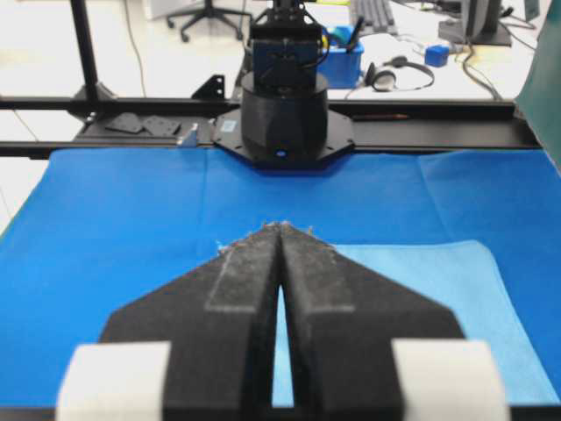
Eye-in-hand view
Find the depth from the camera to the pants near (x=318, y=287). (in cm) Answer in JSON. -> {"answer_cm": null}
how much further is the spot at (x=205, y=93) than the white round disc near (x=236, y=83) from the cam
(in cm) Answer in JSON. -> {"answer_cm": null}
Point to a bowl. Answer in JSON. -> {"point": null}
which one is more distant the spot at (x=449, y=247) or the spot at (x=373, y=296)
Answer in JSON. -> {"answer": "spot at (x=449, y=247)"}
